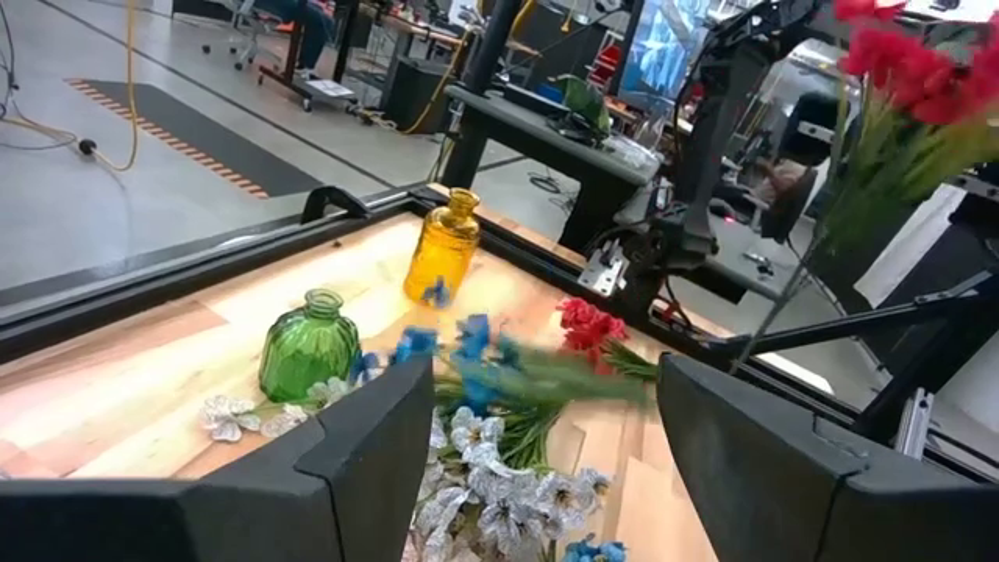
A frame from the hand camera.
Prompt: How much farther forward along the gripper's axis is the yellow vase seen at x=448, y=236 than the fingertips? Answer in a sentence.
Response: Moving straight along its axis, the tool tip reaches the level of the yellow vase seen at x=448, y=236 after 42.8 cm.

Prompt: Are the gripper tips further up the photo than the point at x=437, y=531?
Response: Yes.

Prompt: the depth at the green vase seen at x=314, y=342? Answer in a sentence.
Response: In this image, the depth of the green vase seen at x=314, y=342 is roughly 36.5 cm.

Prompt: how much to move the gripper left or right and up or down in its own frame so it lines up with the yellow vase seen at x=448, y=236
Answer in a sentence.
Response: To line the gripper up with the yellow vase seen at x=448, y=236 in its own frame, it should move 7.0 cm left and 8.0 cm down.

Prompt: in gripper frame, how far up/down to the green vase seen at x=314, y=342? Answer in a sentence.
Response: For the arm to point straight at the green vase seen at x=314, y=342, its up/down shift in the tool frame is 10.8 cm down.

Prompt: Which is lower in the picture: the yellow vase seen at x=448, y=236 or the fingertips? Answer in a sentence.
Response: The fingertips are lower in the picture.

